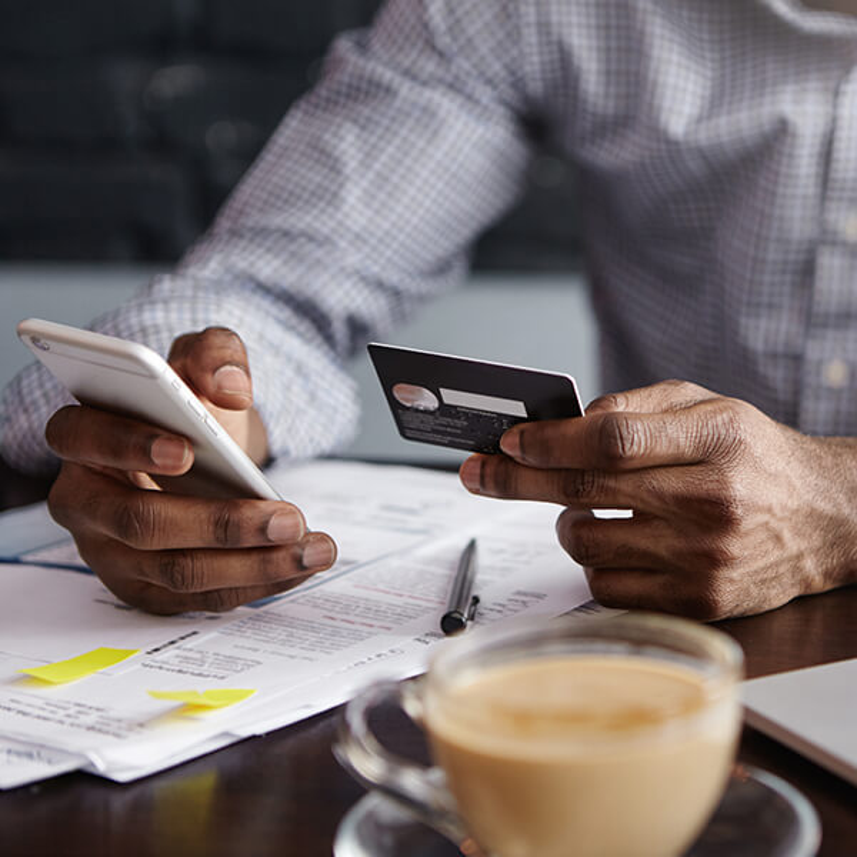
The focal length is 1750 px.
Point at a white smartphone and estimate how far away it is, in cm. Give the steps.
Position in the image: (146, 402)
Edges: (29, 319), (280, 499)
Size in the image = √((280 − 29)² + (499 − 319)²) = 309 px
True size ≈ 12.4 cm
Depth = focal length × true size / size in the image = 1750 × 12.4 / 309 = 70.2 cm
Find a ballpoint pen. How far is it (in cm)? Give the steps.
Position in the image: (462, 593)
Edges: (453, 633), (473, 539)
Size in the image = √((473 − 453)² + (633 − 539)²) = 96 px
True size ≈ 3.9 cm
Depth = focal length × true size / size in the image = 1750 × 3.9 / 96 = 71.1 cm
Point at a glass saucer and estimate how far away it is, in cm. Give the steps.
Position in the image: (727, 830)
Edges: (337, 834), (817, 817)
Size in the image = √((817 − 337)² + (834 − 817)²) = 480 px
True size ≈ 14.6 cm
Depth = focal length × true size / size in the image = 1750 × 14.6 / 480 = 53.2 cm
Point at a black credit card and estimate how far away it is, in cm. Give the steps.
Position in the image: (466, 397)
Edges: (383, 386), (580, 409)
Size in the image = √((580 − 383)² + (409 − 386)²) = 198 px
True size ≈ 7.8 cm
Depth = focal length × true size / size in the image = 1750 × 7.8 / 198 = 68.9 cm
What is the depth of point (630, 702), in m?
0.488
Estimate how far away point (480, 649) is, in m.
0.505
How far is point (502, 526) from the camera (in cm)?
84.7
